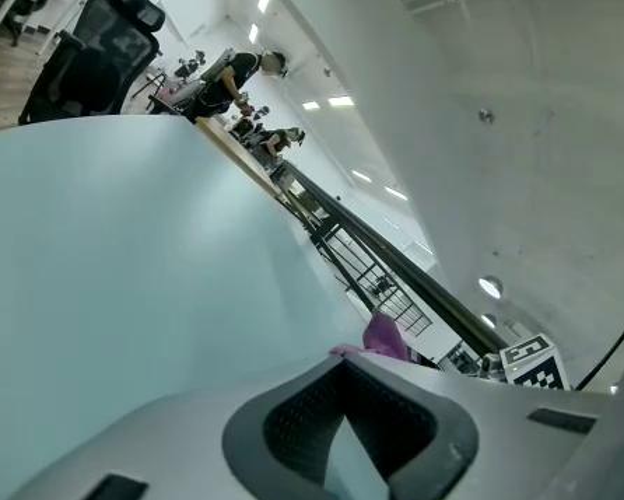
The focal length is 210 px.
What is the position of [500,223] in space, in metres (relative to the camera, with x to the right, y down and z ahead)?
(3.455, -0.488, 2.966)

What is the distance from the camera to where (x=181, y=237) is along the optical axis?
0.283m

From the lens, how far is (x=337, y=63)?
6.270ft

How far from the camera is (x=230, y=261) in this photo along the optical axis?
348mm

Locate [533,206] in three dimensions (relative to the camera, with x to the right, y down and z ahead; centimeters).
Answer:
(343.3, -68.0, 218.9)

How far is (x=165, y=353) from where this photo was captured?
0.150m

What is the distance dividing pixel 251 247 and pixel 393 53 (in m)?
3.028

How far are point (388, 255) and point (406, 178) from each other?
2.971 m

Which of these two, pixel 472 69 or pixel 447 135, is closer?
pixel 472 69

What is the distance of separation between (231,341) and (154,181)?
11.38 inches

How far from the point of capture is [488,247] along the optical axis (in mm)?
3539

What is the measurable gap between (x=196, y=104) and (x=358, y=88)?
1816 mm

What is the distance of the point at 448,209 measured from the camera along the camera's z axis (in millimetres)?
3734

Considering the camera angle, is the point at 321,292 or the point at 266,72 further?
the point at 266,72

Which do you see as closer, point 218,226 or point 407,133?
point 218,226

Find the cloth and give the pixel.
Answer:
(385, 338)

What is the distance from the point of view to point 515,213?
2.562 meters

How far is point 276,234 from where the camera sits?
0.715m
